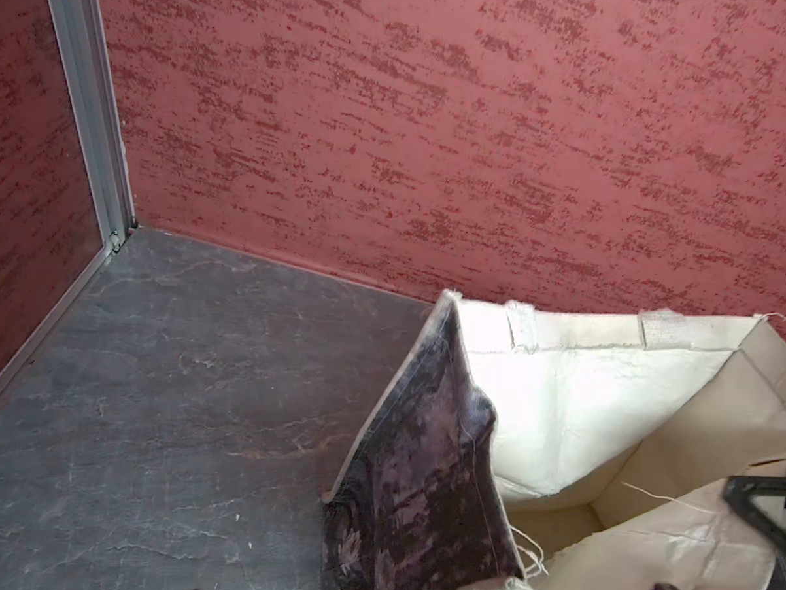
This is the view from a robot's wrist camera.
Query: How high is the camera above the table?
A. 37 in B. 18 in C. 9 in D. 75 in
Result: B
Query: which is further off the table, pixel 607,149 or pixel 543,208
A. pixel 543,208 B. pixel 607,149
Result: B
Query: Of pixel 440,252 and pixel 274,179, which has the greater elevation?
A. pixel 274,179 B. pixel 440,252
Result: A
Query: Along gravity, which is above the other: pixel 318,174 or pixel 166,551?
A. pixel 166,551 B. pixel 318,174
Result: B
